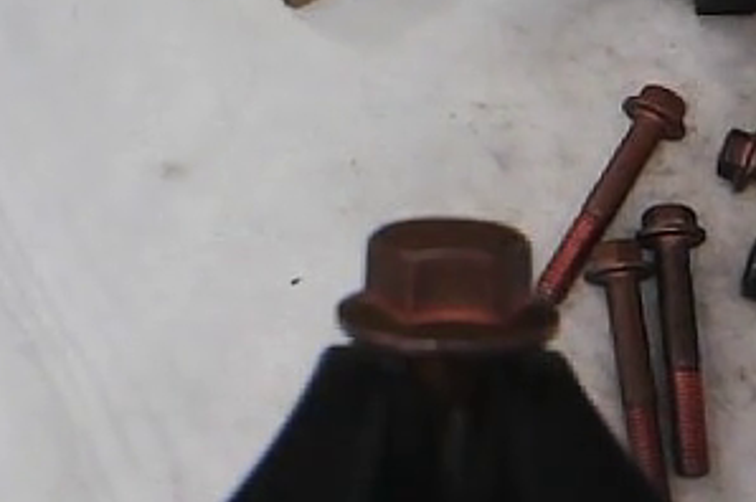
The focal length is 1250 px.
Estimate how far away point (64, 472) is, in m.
0.343
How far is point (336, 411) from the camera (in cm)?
10.1
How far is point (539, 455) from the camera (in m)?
0.095
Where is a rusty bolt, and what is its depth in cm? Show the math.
Pixel: (673, 231)
Edge pixels: (670, 204), (676, 470)
Span in the image = √((676 - 670)² + (470 - 204)²) = 266 px
Real span ≈ 7.2 cm
Depth = focal length × real span / span in the image = 1250 × 7.2 / 266 = 33.8 cm
